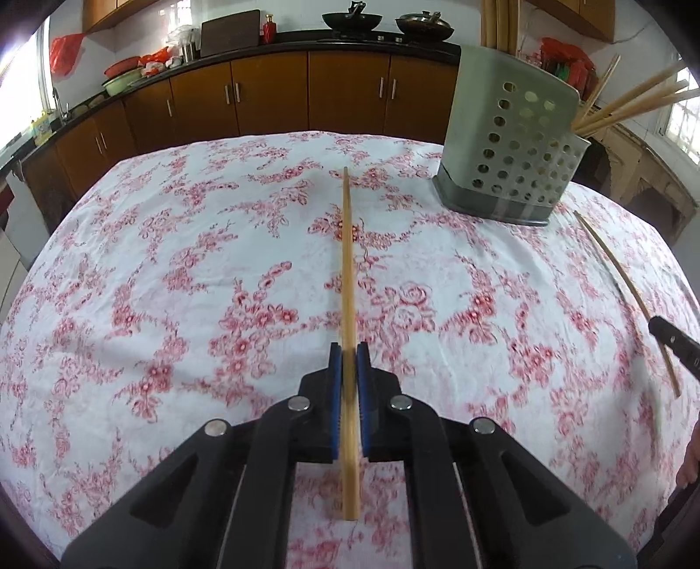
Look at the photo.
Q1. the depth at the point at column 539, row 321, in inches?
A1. The camera is 5.8 in from the point at column 539, row 321.

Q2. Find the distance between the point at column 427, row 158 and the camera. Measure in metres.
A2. The depth is 0.277 m.

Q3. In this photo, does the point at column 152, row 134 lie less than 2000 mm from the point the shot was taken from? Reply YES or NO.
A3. YES.

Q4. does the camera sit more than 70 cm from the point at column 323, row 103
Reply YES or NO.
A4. YES.

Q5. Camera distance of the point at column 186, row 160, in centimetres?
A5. The depth is 26.8 cm.

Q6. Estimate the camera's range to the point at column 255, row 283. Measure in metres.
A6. Looks like 0.155 m.

